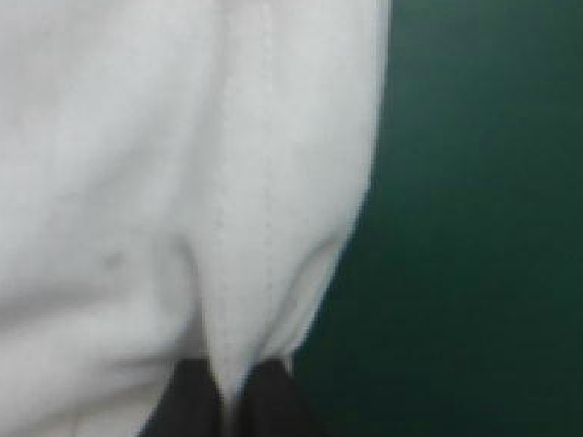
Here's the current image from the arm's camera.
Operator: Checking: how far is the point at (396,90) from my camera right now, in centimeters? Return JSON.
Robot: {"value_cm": 10.0}
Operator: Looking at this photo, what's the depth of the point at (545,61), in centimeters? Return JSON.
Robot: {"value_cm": 9.8}
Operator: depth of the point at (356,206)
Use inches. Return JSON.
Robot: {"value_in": 4.1}
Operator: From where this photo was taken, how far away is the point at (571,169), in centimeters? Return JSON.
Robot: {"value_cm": 10.4}
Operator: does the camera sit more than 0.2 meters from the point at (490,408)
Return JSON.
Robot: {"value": false}
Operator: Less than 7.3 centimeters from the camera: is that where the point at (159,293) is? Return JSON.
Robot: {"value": false}
